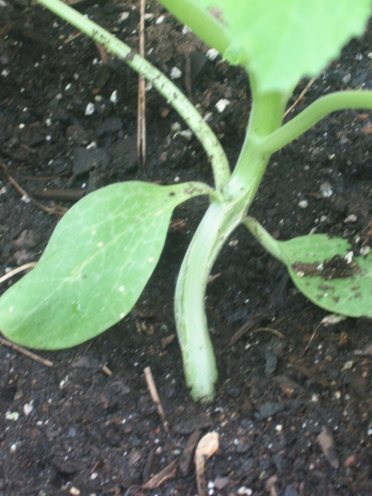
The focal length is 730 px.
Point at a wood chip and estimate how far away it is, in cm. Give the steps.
Position in the image: (189, 452)
Endpoints: (181, 473), (196, 430)
Size in the image = sqrt((196 - 181)^2 + (473 - 430)^2) = 46 px
Actual size ≈ 1.1 cm
Distance = focal length * actual size / size in the image = 730 * 1.1 / 46 = 17.5 cm
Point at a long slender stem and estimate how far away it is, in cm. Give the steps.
Position in the image: (214, 242)
Endpoints: (194, 398), (266, 95)
Size in the image = sqrt((266 - 194)^2 + (398 - 95)^2) = 311 px
Actual size ≈ 8.1 cm
Distance = focal length * actual size / size in the image = 730 * 8.1 / 311 = 19.0 cm
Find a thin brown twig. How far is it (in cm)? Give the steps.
Position in the image: (155, 396)
Endpoints: (145, 367), (168, 432)
Size in the image = sqrt((168 - 145)^2 + (432 - 367)^2) = 69 px
Actual size ≈ 1.9 cm
Distance = focal length * actual size / size in the image = 730 * 1.9 / 69 = 20.1 cm
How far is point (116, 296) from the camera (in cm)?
18.4
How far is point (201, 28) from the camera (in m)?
0.185
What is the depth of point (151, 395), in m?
0.196
